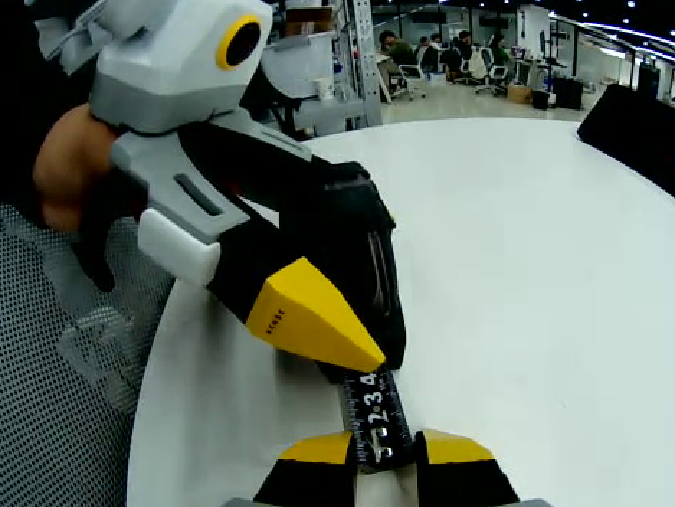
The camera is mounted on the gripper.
**How far does the camera sit from the case @ (x=350, y=265) in centimeters? Return JSON.**
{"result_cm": 11.7}

**How far away from the viewer does the numbered blade @ (x=374, y=416) sit in centimeters? Return JSON.**
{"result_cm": 11.1}

**Please compute the straight-line distance between the spot at pixel (x=364, y=435) and the numbered blade @ (x=374, y=416). Report lengths in centimeters. Return JSON.**
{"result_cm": 0.9}

**Estimate depth: the spot at pixel (x=433, y=464). Report lengths in centimeters. Return JSON.**
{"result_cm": 7.0}

**Could you check which is nearer to the camera, the spot at pixel (x=389, y=141) or the spot at pixel (x=462, y=176)? Return JSON.**
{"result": "spot at pixel (x=462, y=176)"}

**i need the depth for the spot at pixel (x=374, y=203)
Report lengths in centimeters. Return JSON.**
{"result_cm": 11.5}

